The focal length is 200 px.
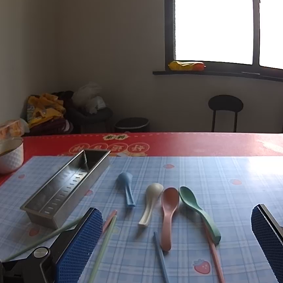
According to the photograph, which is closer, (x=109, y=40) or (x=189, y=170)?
(x=189, y=170)

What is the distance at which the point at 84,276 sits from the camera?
24.8 cm

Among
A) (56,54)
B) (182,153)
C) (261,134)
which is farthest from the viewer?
(56,54)

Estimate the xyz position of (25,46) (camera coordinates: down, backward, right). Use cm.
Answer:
(-62.1, -105.6, -77.7)

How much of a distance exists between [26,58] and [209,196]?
131.7 centimetres

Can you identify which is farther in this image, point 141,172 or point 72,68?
point 72,68

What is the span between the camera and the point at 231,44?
4.366 ft

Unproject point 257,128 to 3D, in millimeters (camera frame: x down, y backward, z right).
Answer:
(-119, -1390, 889)

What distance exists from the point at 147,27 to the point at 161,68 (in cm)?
32.5

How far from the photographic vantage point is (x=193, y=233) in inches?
12.30

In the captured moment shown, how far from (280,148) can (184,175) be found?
1.243ft

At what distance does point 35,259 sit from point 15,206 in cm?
45.5

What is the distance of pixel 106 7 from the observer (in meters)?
1.26

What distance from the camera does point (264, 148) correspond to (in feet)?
1.92

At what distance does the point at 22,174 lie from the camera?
0.57 metres

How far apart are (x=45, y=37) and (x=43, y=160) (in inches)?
43.11

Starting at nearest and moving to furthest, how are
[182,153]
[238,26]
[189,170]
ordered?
[189,170], [182,153], [238,26]

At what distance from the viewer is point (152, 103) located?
1467 mm

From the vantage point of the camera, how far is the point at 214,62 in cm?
139.5

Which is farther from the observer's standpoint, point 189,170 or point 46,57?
point 46,57

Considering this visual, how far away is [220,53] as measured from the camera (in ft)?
4.52

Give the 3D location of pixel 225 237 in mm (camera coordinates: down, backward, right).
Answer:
(162, -290, 137)

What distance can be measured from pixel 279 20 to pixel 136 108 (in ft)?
4.64
